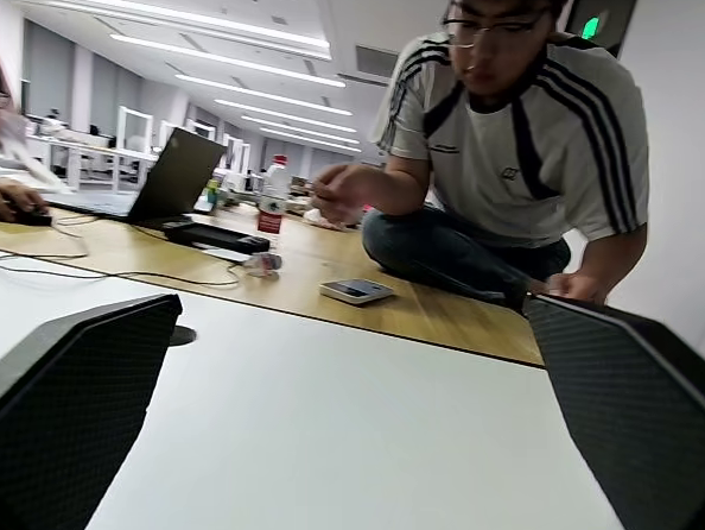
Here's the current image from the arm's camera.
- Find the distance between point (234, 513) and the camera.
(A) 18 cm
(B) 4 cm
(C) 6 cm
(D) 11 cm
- (A)
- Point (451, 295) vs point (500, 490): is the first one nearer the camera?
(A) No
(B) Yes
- (A)
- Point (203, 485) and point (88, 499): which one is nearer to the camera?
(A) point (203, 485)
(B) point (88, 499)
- (B)
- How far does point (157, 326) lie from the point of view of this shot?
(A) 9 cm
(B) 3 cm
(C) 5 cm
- (A)
